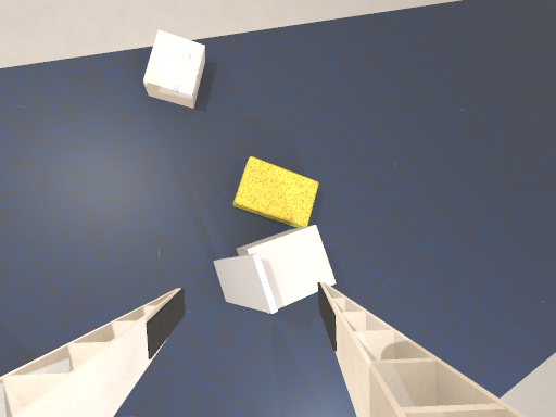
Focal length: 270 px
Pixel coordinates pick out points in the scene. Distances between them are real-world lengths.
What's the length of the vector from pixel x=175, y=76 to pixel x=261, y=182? approximately 6.3 inches
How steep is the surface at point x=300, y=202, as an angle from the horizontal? approximately 0 deg
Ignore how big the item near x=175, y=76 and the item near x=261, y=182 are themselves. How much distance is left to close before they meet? approximately 3.8 inches
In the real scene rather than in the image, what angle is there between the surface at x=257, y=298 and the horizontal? approximately 74 deg
